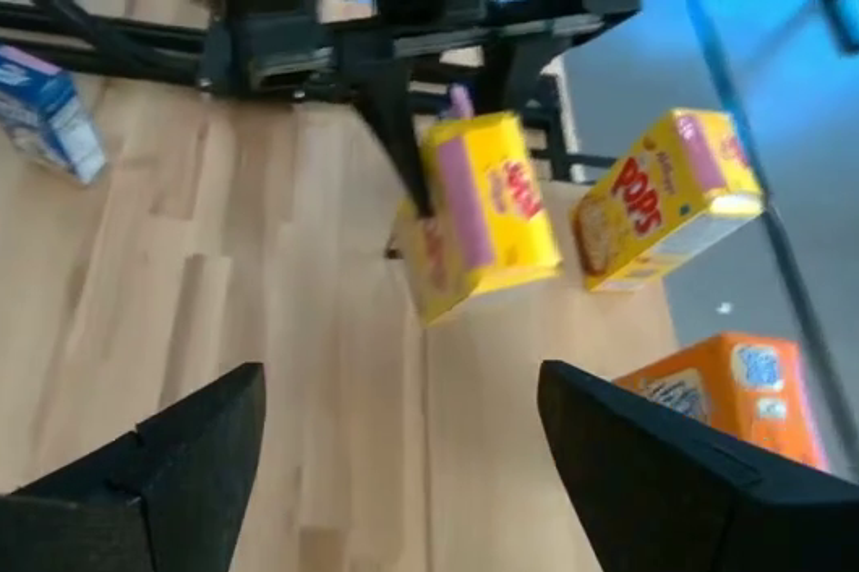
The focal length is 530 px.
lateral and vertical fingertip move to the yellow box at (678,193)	18.2 cm to the right, 0.0 cm up
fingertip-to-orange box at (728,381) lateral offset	16.6 cm to the right
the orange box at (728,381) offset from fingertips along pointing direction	12.2 cm
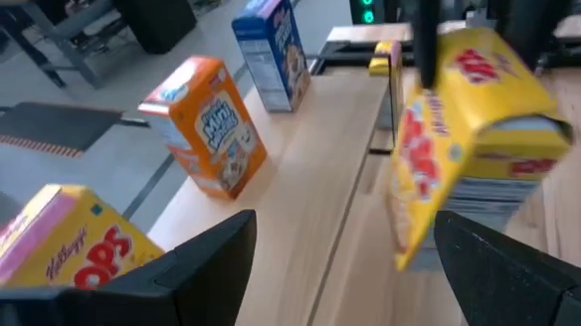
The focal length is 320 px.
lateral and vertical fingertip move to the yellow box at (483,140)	4.9 cm to the right, 2.5 cm up
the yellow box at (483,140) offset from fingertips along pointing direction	1.8 cm
